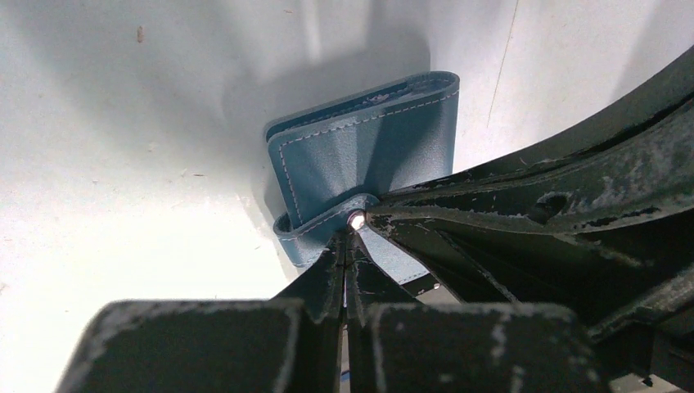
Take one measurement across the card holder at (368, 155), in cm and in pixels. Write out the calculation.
Physical size ≈ 7.3 cm
Opposite edges: (283, 196), (454, 140)
Size in pixels = √((454 - 283)² + (196 - 140)²) = 180 px
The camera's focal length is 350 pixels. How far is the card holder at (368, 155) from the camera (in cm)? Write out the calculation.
Depth = focal length · physical size / size in pixels = 350 · 7.3 / 180 = 14.2 cm
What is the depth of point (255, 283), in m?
0.166
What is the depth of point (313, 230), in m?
0.140
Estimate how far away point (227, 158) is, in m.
0.124
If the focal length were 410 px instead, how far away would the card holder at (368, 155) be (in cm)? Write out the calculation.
Depth = focal length · physical size / size in pixels = 410 · 7.3 / 180 = 16.6 cm
